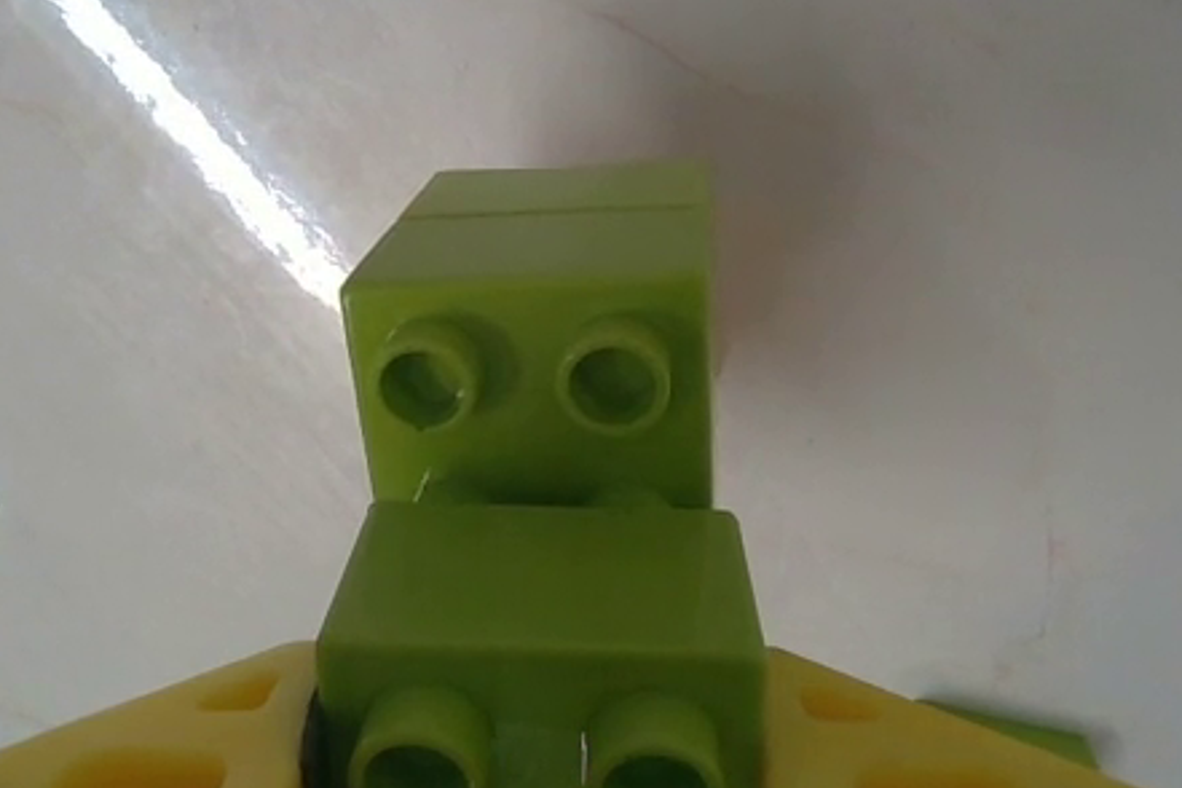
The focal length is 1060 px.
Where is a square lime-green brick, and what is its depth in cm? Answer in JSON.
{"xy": [556, 615], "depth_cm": 7.9}
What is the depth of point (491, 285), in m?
0.089
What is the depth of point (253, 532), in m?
0.199
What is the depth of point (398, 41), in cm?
15.8
